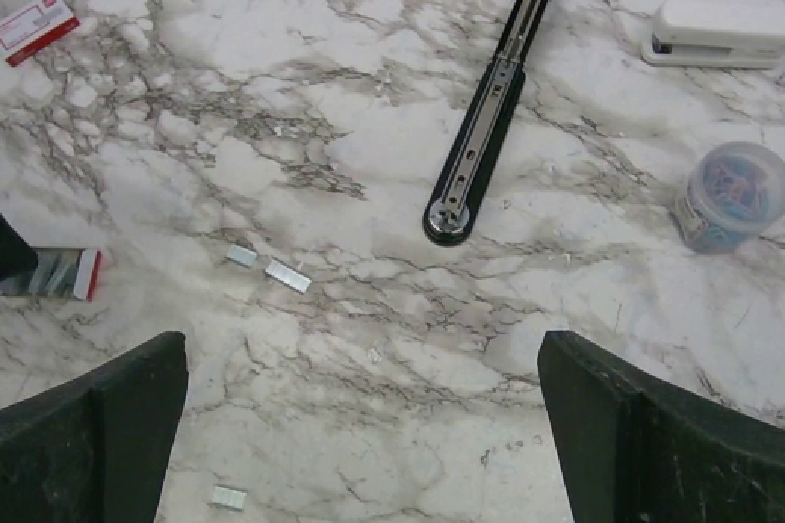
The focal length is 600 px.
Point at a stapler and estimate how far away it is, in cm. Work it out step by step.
Location: (695, 32)
Opposite edges: (722, 67), (724, 3)
Size in the image = √((724 - 722)² + (67 - 3)²) = 64 px
Physical size ≈ 4.5 cm
Distance from the camera = focal length · physical size / size in the image = 600 · 4.5 / 64 = 42.2 cm
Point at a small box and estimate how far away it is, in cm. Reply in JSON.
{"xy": [46, 20], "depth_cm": 50.1}
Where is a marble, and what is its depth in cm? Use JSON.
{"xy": [263, 77], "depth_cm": 48.1}
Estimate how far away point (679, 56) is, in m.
0.452
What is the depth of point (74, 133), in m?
0.479
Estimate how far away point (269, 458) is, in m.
0.395
